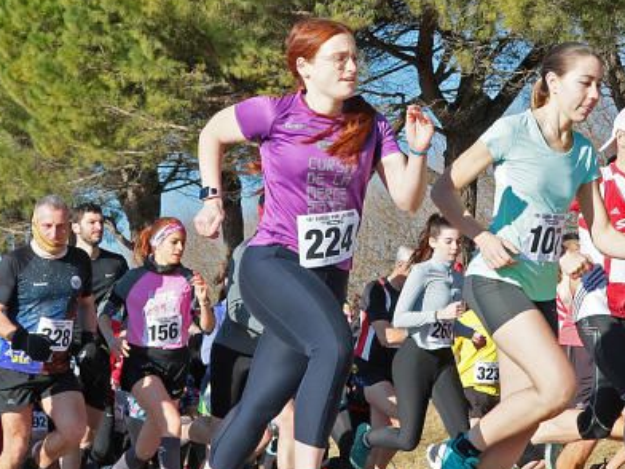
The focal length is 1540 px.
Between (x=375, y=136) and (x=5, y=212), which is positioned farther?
(x=5, y=212)

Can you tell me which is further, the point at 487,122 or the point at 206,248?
the point at 206,248

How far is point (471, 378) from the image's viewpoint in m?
9.78

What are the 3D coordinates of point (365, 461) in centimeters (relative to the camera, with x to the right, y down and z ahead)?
(34, 143, 985)

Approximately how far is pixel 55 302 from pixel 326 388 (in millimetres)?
3662

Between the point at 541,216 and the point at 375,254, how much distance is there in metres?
40.9

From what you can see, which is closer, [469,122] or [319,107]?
[319,107]

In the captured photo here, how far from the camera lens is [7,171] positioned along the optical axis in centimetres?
2929

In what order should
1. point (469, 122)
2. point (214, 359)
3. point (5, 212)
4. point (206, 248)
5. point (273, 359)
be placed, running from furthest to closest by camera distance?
1. point (206, 248)
2. point (5, 212)
3. point (469, 122)
4. point (214, 359)
5. point (273, 359)

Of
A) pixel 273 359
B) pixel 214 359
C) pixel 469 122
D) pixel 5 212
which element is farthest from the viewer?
pixel 5 212

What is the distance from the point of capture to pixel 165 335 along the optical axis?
33.0ft

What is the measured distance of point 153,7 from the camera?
20960 mm

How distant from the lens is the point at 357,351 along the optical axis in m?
11.3

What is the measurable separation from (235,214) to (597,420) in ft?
64.9

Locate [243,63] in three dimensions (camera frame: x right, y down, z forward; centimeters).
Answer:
(-93, -229, 2042)

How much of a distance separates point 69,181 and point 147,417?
17986 millimetres

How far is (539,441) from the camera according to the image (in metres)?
10.1

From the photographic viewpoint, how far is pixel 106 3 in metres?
22.2

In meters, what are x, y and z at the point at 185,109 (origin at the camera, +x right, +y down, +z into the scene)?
(-1.87, -1.85, 22.68)

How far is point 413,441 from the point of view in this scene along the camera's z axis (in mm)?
9504

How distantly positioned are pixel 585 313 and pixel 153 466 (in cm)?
698

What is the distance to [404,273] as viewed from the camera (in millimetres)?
11584

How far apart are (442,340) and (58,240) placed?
2524 millimetres
